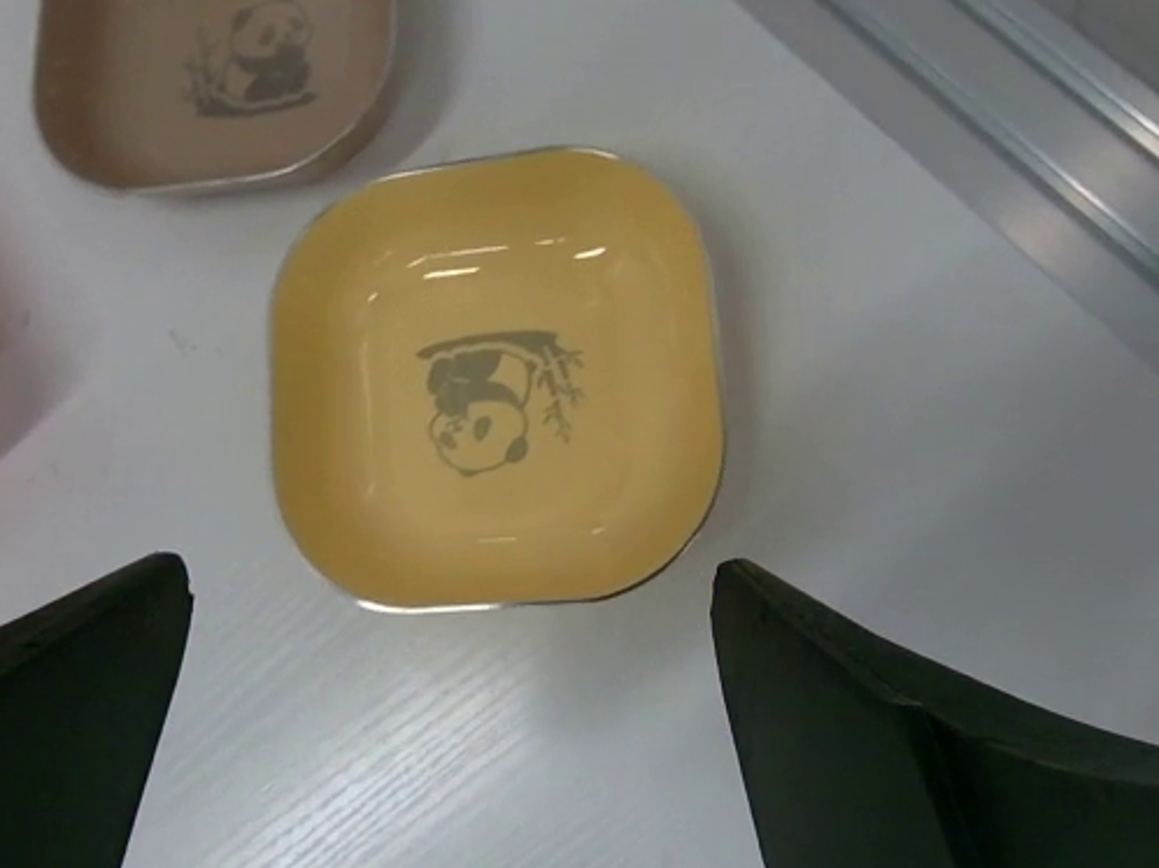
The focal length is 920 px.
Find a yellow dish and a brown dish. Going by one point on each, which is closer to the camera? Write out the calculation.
Yellow dish: pixel (496, 378), depth ≈ 31.7 cm
Brown dish: pixel (217, 40), depth ≈ 36.4 cm
Compare the depths: 31.7 < 36.4
Closer to the camera: yellow dish
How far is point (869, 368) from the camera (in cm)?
29.2
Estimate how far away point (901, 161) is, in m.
0.300
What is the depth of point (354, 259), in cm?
31.7
